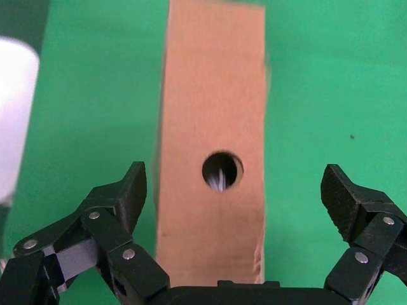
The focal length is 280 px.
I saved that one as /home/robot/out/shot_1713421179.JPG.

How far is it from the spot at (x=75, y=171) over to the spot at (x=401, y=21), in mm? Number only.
498
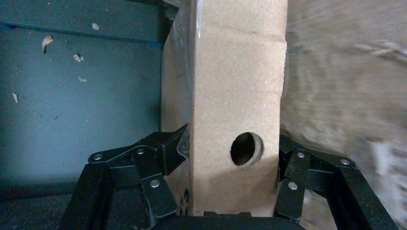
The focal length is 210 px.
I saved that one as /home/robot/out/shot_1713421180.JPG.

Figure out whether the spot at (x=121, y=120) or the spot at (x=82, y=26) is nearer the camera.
spot at (x=82, y=26)
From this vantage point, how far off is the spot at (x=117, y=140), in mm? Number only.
275
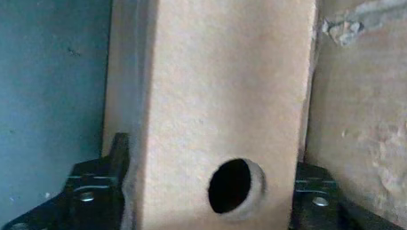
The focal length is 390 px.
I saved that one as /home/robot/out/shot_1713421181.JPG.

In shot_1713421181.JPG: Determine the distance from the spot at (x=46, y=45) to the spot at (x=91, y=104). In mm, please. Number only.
47
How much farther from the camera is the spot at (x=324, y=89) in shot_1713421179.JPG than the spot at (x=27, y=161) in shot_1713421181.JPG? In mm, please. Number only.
130
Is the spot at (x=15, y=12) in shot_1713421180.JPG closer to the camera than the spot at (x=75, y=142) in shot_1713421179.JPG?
yes
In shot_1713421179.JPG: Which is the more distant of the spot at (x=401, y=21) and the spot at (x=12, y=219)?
spot at (x=401, y=21)
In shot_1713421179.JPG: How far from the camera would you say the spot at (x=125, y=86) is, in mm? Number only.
348
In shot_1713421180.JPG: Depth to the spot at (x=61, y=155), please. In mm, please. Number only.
256
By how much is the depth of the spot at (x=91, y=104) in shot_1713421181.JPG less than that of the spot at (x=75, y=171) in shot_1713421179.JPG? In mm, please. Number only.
73
